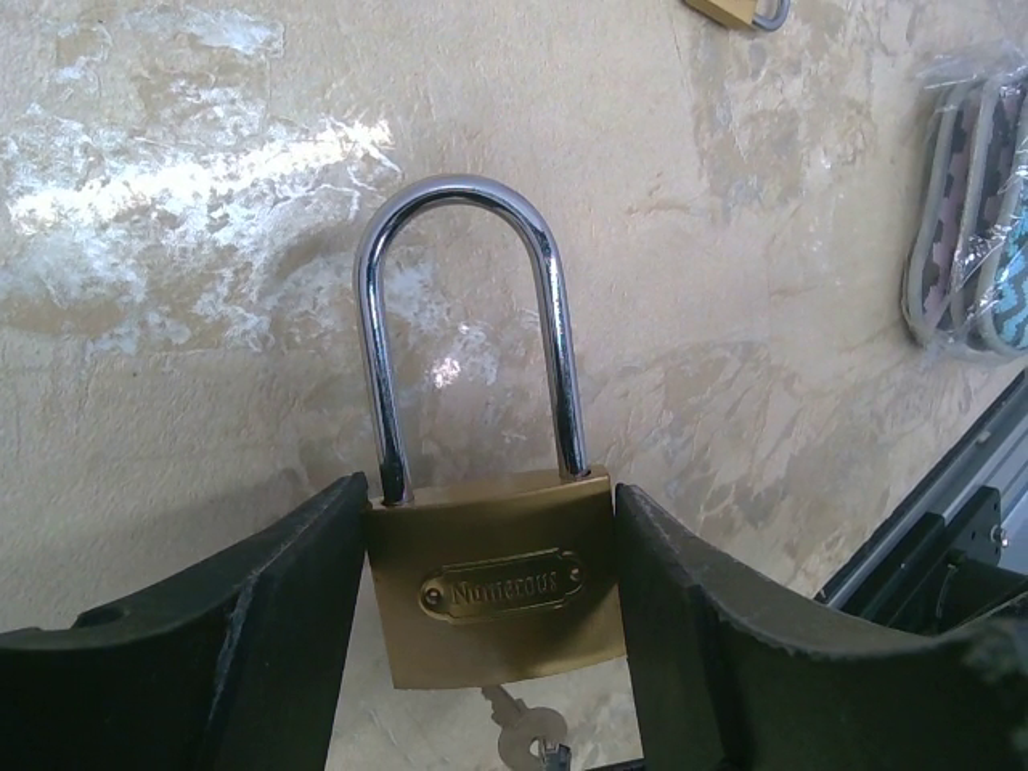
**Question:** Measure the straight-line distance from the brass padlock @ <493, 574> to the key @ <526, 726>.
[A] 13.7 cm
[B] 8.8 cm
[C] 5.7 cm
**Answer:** C

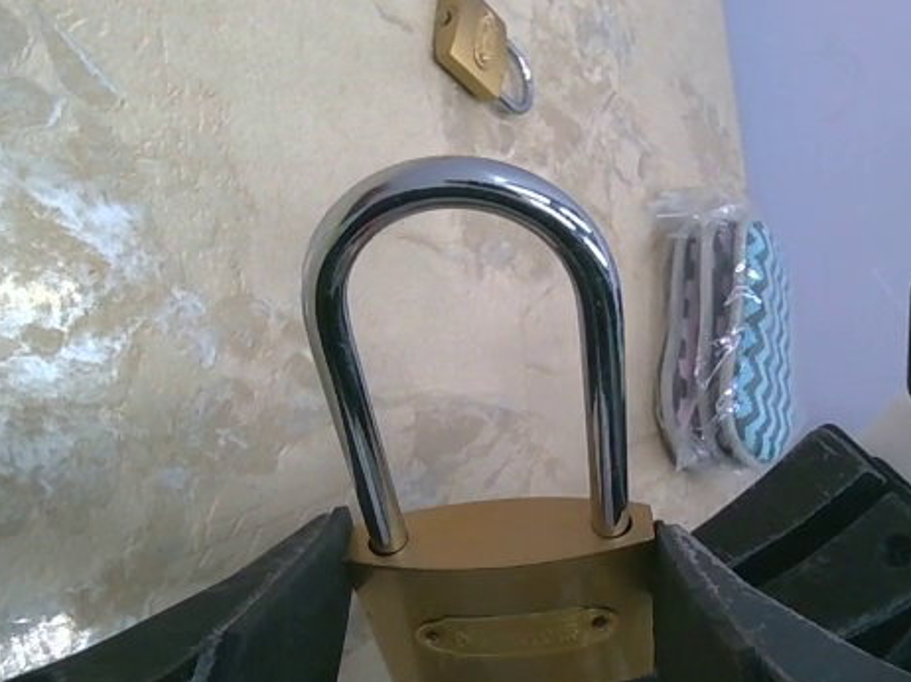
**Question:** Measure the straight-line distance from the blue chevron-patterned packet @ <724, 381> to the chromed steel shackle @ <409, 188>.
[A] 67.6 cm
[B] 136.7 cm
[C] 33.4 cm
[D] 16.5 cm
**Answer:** C

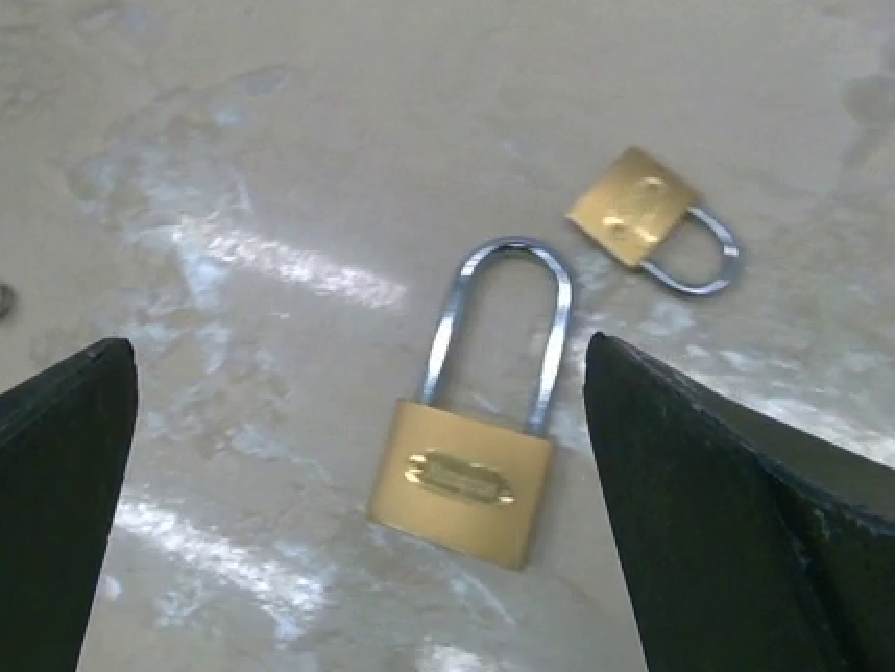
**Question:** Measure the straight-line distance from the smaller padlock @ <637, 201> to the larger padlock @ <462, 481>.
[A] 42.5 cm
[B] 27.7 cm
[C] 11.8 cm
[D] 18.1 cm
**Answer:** C

